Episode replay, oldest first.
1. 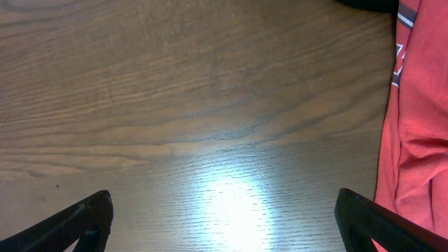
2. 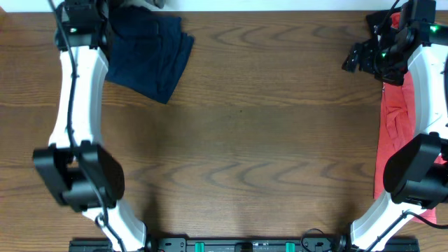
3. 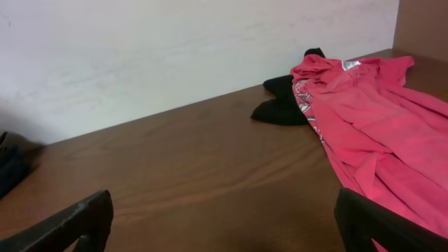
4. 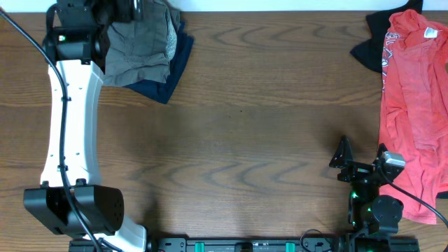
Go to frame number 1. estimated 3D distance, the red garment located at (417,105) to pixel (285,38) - 133 millimetres.
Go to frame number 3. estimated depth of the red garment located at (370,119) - 347 millimetres.
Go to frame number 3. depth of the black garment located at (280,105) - 469 millimetres.
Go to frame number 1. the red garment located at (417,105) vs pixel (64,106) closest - The red garment located at (417,105).
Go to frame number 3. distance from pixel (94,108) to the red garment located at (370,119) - 620 millimetres.
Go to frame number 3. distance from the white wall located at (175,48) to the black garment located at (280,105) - 287 millimetres.
